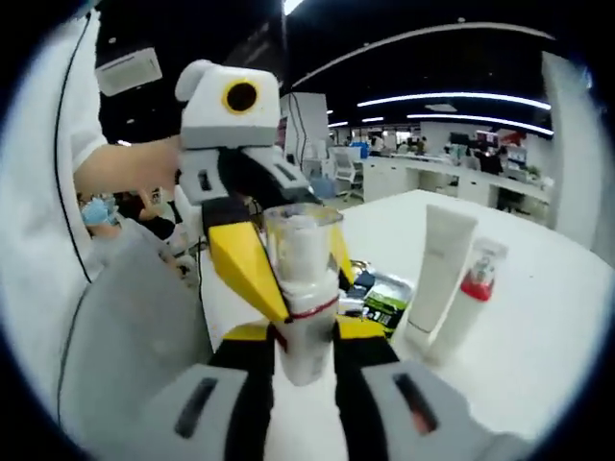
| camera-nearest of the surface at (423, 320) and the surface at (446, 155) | the surface at (423, 320) |
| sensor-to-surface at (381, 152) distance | 14.7 ft |
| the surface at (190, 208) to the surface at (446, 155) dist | 18.7 ft |
